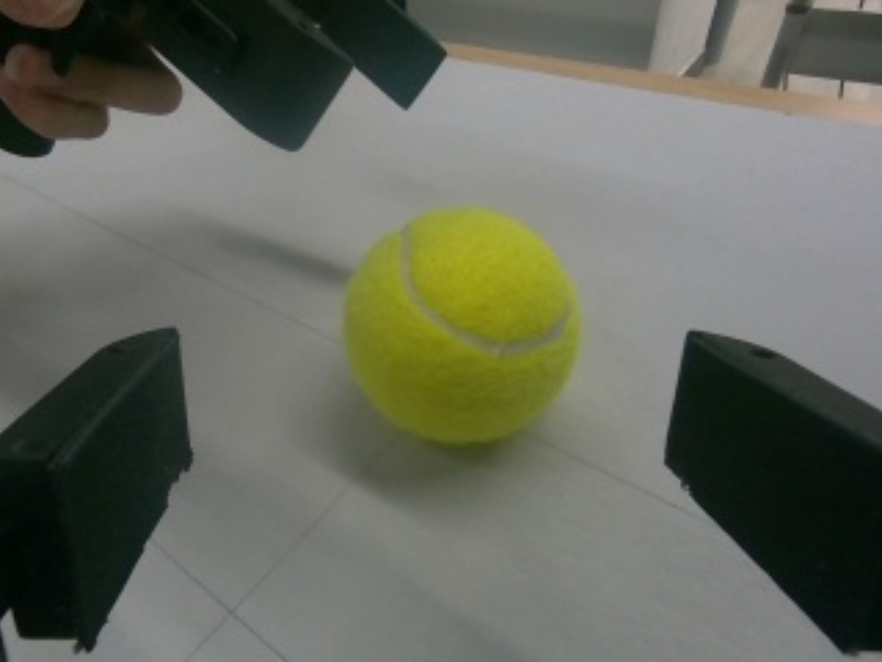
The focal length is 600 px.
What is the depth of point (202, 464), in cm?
18.2
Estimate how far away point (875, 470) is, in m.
0.06
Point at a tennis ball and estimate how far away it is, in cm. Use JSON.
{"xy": [464, 324], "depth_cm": 14.3}
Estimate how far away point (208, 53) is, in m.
0.12
